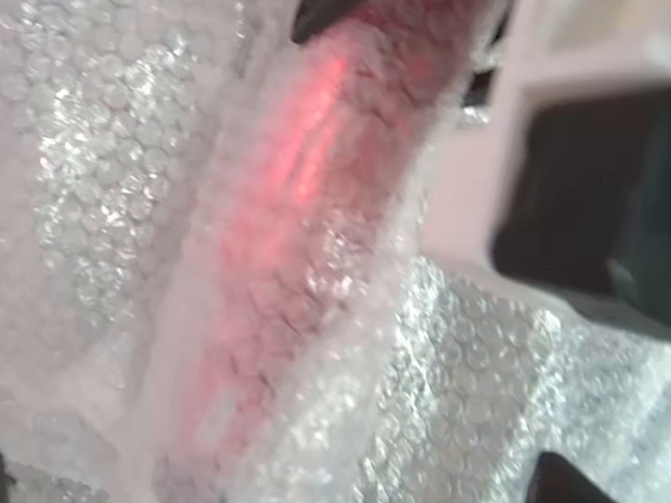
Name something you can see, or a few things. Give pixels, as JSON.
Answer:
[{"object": "pink-red bottle", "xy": [296, 192]}]

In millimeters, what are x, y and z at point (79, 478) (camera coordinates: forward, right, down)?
(235, -112, 91)

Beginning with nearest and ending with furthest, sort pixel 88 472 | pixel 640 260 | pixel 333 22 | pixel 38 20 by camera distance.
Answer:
pixel 640 260 → pixel 333 22 → pixel 38 20 → pixel 88 472

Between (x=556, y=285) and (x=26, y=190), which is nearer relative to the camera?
(x=556, y=285)

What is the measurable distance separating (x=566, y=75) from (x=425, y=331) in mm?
161

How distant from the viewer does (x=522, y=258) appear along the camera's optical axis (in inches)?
3.44

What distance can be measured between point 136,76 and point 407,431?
0.180 metres

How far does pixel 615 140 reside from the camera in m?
0.082

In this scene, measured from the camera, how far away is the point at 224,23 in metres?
0.210

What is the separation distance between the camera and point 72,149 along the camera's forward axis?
0.696ft

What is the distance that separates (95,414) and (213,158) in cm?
11.5

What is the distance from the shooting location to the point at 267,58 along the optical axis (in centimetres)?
21.3

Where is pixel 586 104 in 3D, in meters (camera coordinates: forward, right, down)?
(0.086, 0.038, -0.022)

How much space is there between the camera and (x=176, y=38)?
0.209 metres

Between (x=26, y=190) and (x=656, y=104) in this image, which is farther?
(x=26, y=190)

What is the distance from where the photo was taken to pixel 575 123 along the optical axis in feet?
0.283

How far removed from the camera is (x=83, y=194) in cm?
21.6

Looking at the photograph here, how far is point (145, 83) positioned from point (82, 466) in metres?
0.156
